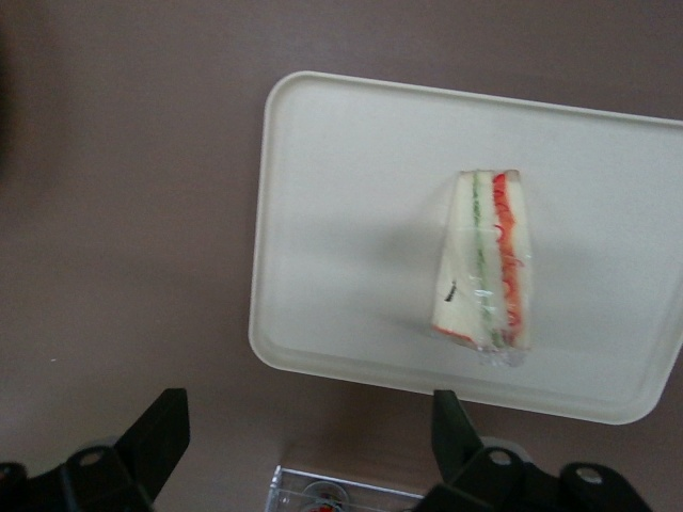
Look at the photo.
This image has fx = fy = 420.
Where in the image can you see any tray?
(343, 214)

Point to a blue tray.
can't see any blue tray

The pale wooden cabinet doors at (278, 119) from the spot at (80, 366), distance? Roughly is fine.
no pale wooden cabinet doors visible

